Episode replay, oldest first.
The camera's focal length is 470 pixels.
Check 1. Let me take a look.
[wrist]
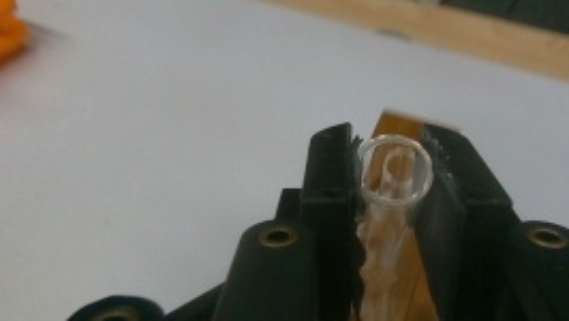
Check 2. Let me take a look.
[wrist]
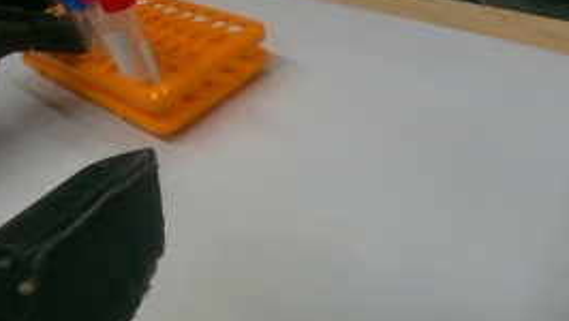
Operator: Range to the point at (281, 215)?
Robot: The camera is separated from the point at (281, 215) by 29.7 centimetres.
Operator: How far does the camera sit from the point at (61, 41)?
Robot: The camera sees the point at (61, 41) at a depth of 37.6 centimetres.
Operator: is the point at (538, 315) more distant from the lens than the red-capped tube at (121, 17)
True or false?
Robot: False.
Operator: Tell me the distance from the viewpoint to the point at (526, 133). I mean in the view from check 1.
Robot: The point at (526, 133) sits 30.0 centimetres from the camera.
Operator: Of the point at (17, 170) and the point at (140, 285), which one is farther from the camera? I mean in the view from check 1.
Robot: Between the point at (140, 285) and the point at (17, 170), the greater distance from the camera belongs to the point at (17, 170).
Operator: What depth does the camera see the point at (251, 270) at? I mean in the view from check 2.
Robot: Measured from the camera, the point at (251, 270) is 27.1 centimetres away.
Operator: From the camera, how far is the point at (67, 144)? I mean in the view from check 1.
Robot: The camera depth at the point at (67, 144) is 32.4 centimetres.
